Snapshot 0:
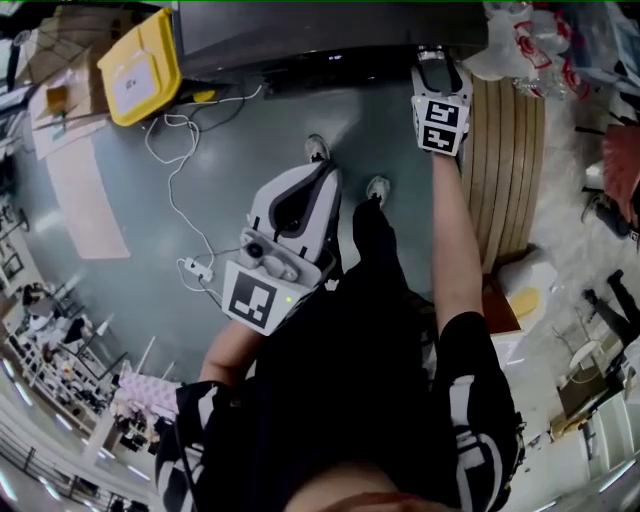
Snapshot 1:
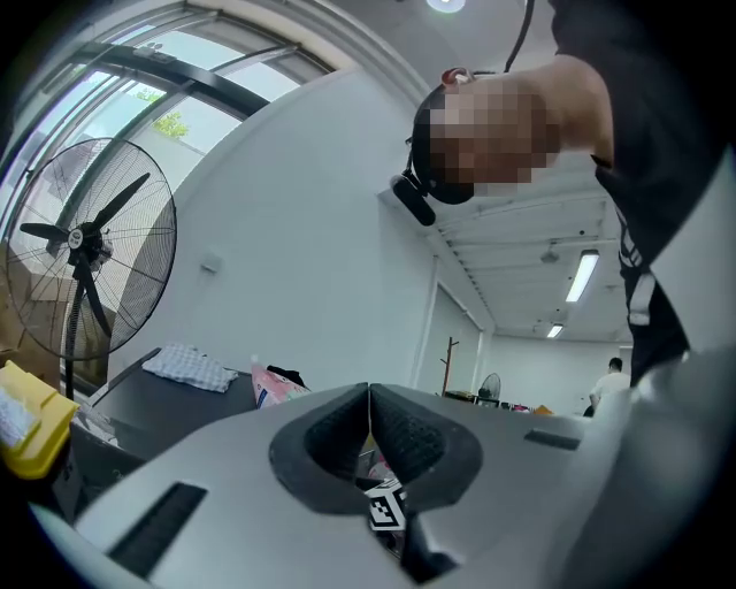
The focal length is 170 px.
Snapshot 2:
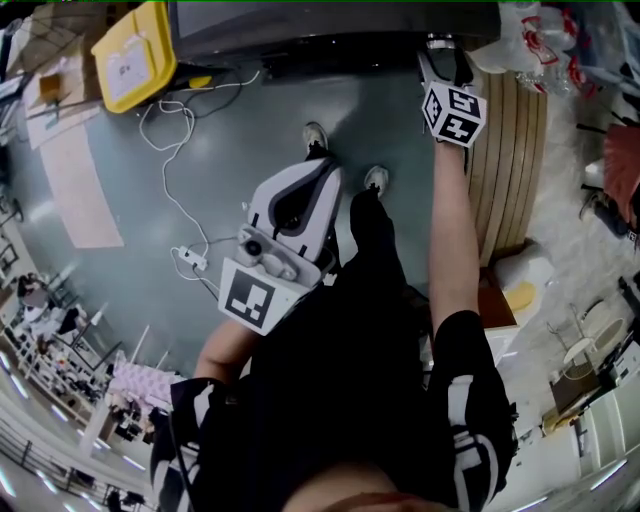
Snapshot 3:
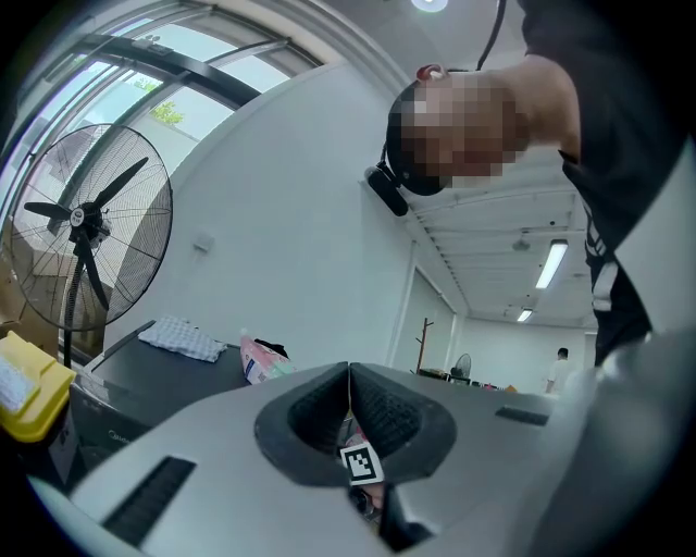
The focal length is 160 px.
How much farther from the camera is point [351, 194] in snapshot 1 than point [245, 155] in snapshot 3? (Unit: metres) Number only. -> 0.55
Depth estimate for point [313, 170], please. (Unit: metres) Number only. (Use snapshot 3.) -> 1.28
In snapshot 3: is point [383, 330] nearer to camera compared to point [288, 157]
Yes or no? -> no
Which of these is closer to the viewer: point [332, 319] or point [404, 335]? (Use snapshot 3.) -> point [332, 319]
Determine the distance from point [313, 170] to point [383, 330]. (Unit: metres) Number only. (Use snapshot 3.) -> 1.92
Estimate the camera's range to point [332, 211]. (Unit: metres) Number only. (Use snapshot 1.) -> 1.32
